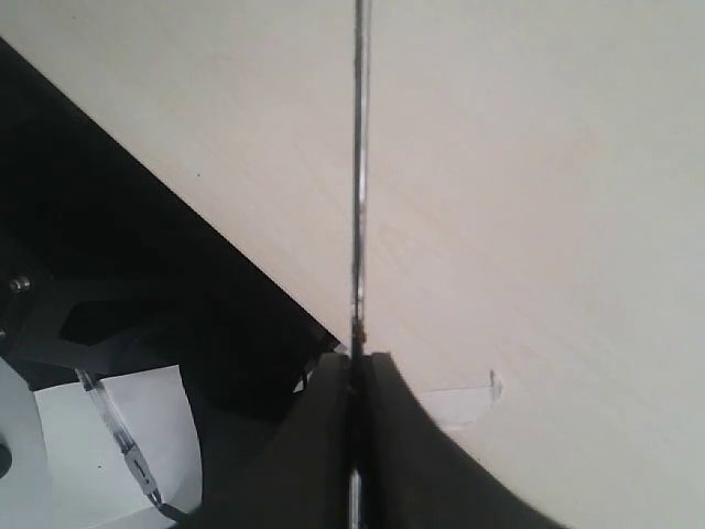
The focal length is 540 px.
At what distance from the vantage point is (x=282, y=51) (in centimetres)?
23.8

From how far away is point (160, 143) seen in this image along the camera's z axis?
0.27 meters

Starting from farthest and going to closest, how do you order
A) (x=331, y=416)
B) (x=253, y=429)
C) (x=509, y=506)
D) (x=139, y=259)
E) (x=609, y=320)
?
1. (x=253, y=429)
2. (x=139, y=259)
3. (x=609, y=320)
4. (x=331, y=416)
5. (x=509, y=506)

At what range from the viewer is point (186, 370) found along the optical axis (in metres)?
0.39

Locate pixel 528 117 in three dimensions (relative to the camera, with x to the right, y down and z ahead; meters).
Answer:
(0.069, -0.049, 0.212)

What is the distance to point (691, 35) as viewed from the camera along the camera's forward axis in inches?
7.43

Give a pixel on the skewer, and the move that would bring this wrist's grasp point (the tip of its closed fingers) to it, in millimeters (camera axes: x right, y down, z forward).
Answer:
(358, 165), offset (2, -68, 119)

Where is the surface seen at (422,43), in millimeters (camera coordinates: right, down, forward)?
(29, -80, 218)

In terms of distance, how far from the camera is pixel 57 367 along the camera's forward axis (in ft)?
1.43

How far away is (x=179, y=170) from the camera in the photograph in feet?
0.89

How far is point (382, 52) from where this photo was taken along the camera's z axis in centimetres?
22.4

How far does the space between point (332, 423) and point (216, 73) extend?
0.670ft

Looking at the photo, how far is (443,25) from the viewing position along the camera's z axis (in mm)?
214

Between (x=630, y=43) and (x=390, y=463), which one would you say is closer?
(x=390, y=463)

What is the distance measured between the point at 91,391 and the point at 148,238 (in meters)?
0.20

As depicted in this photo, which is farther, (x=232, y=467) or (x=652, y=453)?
(x=232, y=467)

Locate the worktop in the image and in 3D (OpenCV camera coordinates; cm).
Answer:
(529, 220), at (7.3, -0.9, 22.2)

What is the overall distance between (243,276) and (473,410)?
129 millimetres

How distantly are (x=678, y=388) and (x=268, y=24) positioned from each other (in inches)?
8.94
